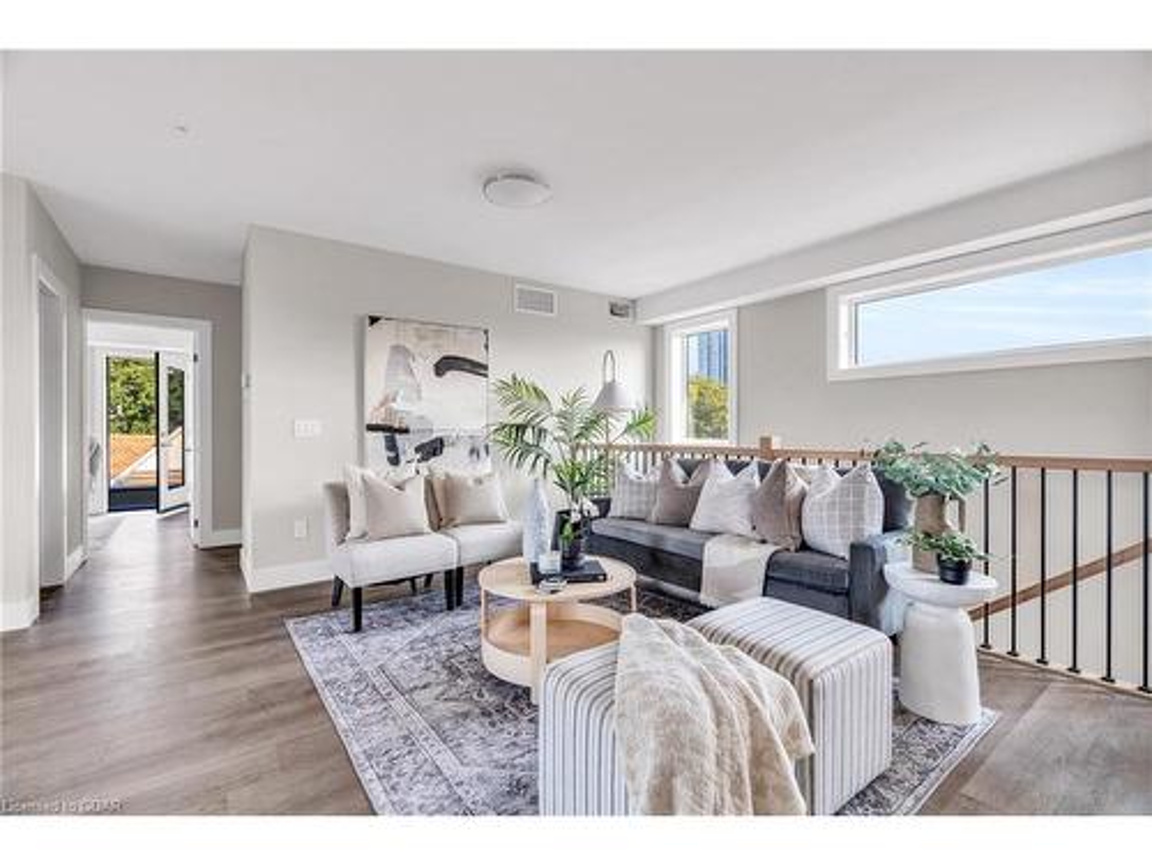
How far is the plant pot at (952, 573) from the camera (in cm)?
197.8
